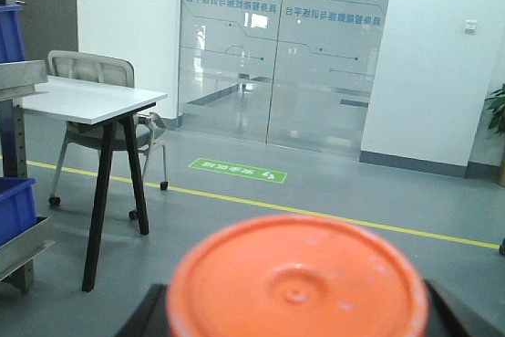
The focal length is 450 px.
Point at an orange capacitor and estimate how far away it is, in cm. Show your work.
Location: (296, 305)
Opposite edges: (168, 318), (427, 318)
Span in pixels = 427 − 168 = 259 px
Actual span ≈ 4.3 cm
Depth = focal length × actual span ÷ span in pixels = 450 × 4.3 ÷ 259 = 7.5 cm
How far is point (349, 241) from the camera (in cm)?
8.8
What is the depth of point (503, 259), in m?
2.61
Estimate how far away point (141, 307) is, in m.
0.10
